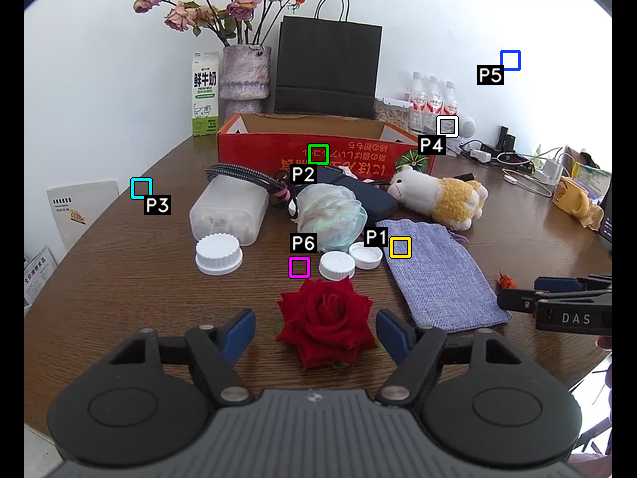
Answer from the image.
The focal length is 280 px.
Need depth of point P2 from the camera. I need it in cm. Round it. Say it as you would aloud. thirty-six centimetres
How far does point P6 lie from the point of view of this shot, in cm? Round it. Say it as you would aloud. twenty-two centimetres
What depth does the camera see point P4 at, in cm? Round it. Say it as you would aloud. seventy-two centimetres
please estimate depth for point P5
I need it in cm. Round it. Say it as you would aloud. sixty-two centimetres
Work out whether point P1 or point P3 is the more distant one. point P3
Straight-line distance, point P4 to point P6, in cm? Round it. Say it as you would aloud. seventy-five centimetres
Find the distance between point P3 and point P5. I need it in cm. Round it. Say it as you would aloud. one hundred fourteen centimetres
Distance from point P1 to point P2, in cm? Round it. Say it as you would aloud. eighteen centimetres
